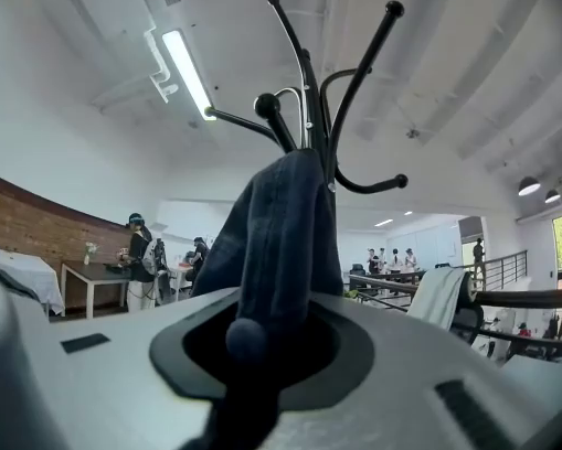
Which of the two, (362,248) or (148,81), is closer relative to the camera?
(148,81)

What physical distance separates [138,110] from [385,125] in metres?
4.283

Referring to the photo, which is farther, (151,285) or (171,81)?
(151,285)

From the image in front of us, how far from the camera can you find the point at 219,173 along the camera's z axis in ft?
9.882

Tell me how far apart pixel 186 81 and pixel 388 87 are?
2711mm

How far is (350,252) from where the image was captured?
5312 millimetres

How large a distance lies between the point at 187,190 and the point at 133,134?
58.30 inches

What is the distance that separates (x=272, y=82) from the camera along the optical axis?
5.886 ft

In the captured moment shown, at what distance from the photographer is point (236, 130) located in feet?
8.718

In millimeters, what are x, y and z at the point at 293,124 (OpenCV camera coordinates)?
(240, -1728, 2567)

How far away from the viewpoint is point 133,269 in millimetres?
1674

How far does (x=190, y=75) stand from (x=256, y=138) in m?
1.795

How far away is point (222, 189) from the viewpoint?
9.847 ft

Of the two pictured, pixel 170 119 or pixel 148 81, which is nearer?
pixel 148 81

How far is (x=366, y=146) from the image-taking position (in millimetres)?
3001

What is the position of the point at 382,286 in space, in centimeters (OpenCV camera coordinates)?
(108.9, 66.5, 163.9)

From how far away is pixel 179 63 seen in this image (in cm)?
99.8
